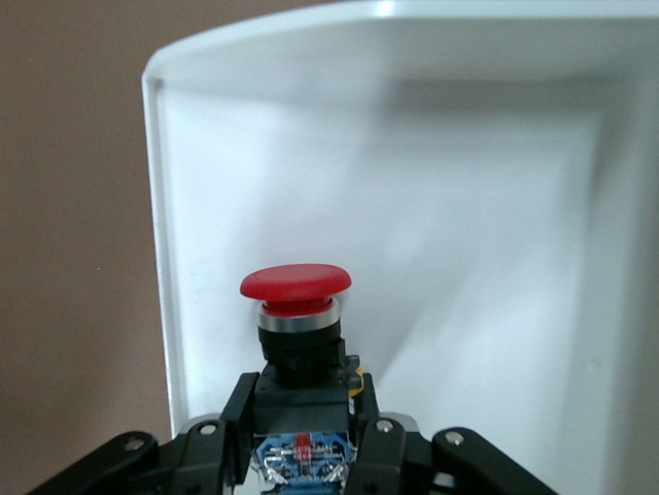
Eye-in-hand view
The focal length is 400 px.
Query: Figure out the length of the red button at (x=291, y=289). Give it in cm. Reply in plain English.
Result: About 3.9 cm.
Query: How far is the box at (x=456, y=152) from me, looking through this camera (cm)? Reply in plain English.
Result: Somewhere near 17.1 cm.
